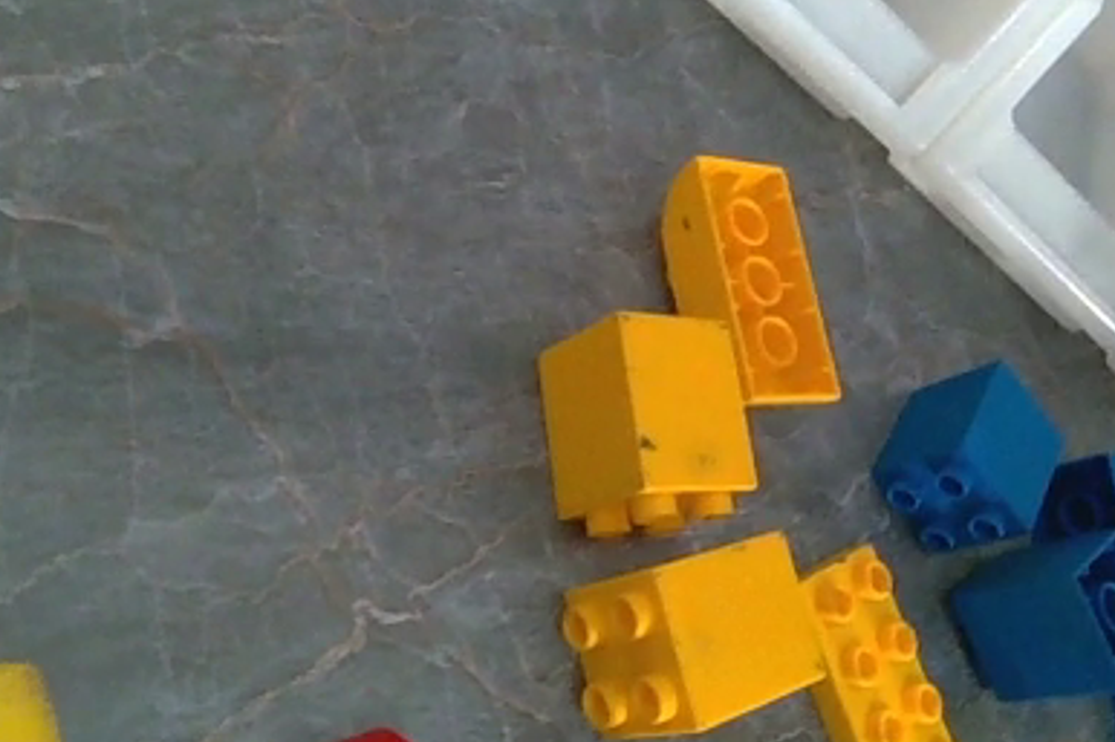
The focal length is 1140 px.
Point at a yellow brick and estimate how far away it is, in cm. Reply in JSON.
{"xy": [876, 700], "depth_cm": 27.5}
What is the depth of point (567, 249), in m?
0.279
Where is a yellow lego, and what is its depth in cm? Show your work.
Pixel: (735, 249)
Opposite edges: (710, 157), (771, 401)
Size in pixels = sqrt((771 - 710)^2 + (401 - 157)^2) = 252 px
Real size ≈ 6.3 cm
Distance from the camera = focal length * real size / size in pixels = 1140 * 6.3 / 252 = 28.5 cm
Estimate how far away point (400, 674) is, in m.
0.217
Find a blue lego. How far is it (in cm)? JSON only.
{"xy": [966, 466], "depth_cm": 29.6}
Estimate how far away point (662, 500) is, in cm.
23.2
